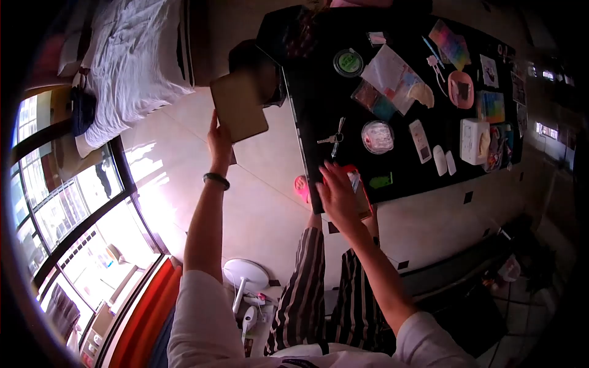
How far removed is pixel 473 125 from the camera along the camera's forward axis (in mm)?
452

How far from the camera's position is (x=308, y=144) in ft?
1.95

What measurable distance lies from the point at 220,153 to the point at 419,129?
0.61m

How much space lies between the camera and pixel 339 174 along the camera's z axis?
0.42 metres

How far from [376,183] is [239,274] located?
1288 millimetres

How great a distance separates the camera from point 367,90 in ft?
1.66

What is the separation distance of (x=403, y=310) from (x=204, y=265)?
420mm

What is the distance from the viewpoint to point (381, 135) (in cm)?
50.0

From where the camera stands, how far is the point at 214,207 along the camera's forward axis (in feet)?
1.15

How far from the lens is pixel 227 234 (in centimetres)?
124.3

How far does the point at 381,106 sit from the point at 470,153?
1.317 feet

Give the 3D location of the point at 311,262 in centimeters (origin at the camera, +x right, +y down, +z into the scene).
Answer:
(4.1, 30.7, 63.2)

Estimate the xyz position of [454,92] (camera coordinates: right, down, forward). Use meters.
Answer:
(0.541, -0.298, 0.448)

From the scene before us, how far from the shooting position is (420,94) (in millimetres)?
489

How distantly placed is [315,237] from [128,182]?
160.1 centimetres

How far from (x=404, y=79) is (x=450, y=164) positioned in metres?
0.38

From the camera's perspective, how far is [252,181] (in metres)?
1.09

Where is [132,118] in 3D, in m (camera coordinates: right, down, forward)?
(-0.743, -0.257, 0.555)
